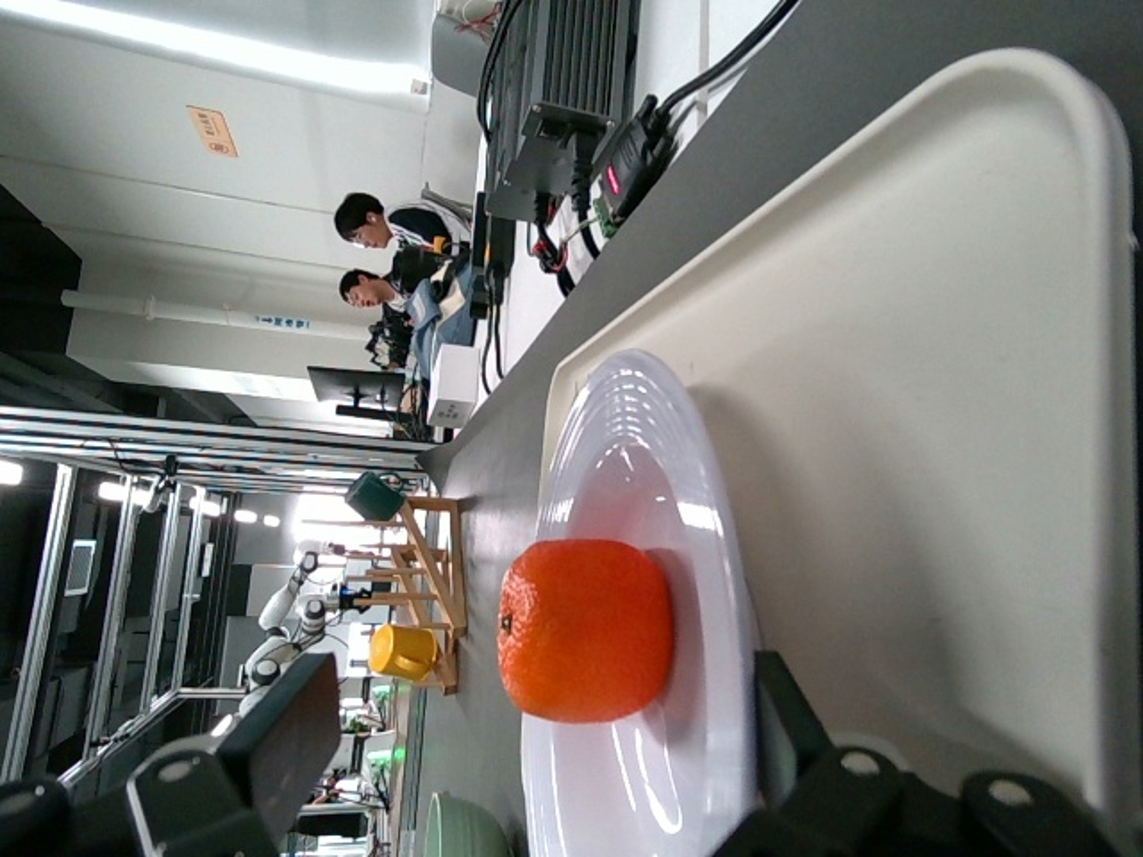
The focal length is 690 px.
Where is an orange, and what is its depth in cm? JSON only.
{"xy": [584, 638], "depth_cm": 21.5}
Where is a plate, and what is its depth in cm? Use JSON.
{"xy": [656, 781], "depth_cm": 23.3}
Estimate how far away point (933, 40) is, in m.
0.16
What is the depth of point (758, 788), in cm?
13.3
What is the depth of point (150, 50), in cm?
289.1
